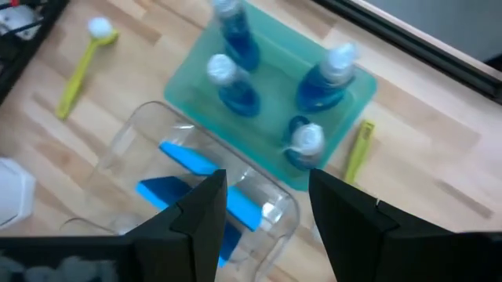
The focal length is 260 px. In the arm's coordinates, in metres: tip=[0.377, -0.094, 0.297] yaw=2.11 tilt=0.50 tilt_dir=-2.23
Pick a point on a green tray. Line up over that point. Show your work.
Green tray: pixel (292, 53)
Going straight down, the gripper lands at: (293, 170)
Error right in the picture ≈ 0.001 m
Error up in the picture ≈ 0.193 m
Picture right, in the arm's axes = (cos(yaw), sin(yaw)) = (cos(2.11), sin(2.11)) = (-0.513, 0.858)
Picture up, in the arm's axes = (-sin(yaw), cos(yaw)) = (-0.858, -0.513)
Move = error right × picture right + error up × picture up = 0.001 × (-0.513, 0.858) + 0.193 × (-0.858, -0.513) = (-0.166, -0.098) m
New position = tip + move = (0.377, -0.094) + (-0.166, -0.098) = (0.211, -0.192) m
Length of the move = √((-0.166)² + (-0.098)²) = 0.193 m
Lined up before the move (within 0.02 m)? 0.193 ≥ 0.02, so no
